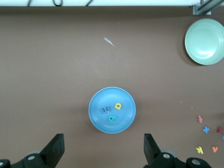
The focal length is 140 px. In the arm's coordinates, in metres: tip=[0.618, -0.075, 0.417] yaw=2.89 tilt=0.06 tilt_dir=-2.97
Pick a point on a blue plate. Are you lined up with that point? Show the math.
Blue plate: at (124, 119)
Where the gripper would land: (105, 94)
Gap right in the picture ≈ 0.076 m
Gap up in the picture ≈ -0.112 m
Picture right, in the arm's axes = (cos(yaw), sin(yaw)) = (cos(2.89), sin(2.89)) = (-0.969, 0.249)
Picture up, in the arm's axes = (-sin(yaw), cos(yaw)) = (-0.249, -0.969)
Move = gap right * picture right + gap up * picture up = 0.076 * (-0.969, 0.249) + (-0.112) * (-0.249, -0.969) = (-0.046, 0.127) m
Target = tip + move = (0.618, -0.075) + (-0.046, 0.127) = (0.572, 0.052) m
Length of the move = sqrt((-0.046)^2 + 0.127^2) = 0.135 m
Lined up (within 0.02 m)? 0.135 >= 0.02, so no
